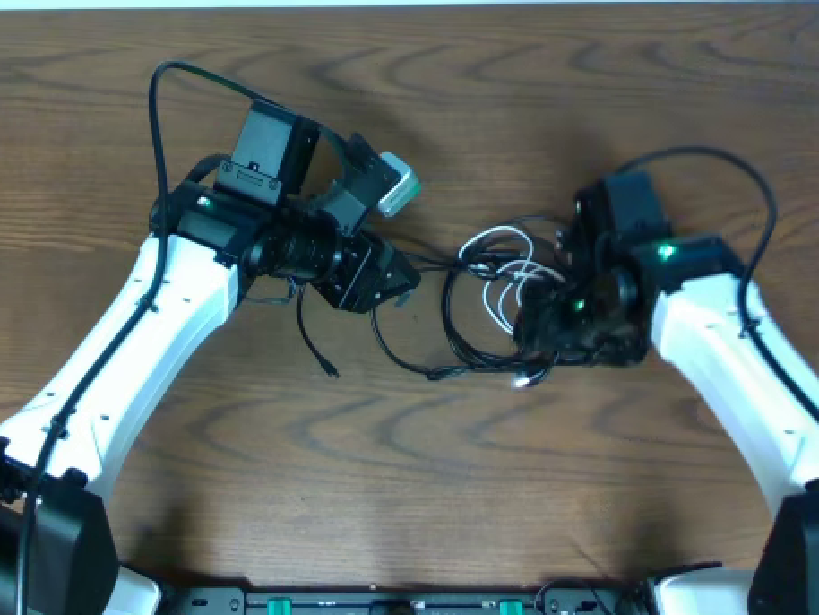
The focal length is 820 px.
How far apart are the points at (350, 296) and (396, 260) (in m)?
0.051
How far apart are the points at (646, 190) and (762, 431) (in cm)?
24.3
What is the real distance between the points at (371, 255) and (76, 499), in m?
0.324
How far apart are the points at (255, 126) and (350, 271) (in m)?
0.148
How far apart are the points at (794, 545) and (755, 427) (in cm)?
8.1
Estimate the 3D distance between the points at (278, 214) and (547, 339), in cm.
28.3
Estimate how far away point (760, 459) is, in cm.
48.3
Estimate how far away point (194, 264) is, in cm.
52.0
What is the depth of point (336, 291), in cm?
68.3
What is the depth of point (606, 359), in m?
0.758
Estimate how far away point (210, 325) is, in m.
0.542
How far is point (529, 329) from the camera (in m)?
0.775
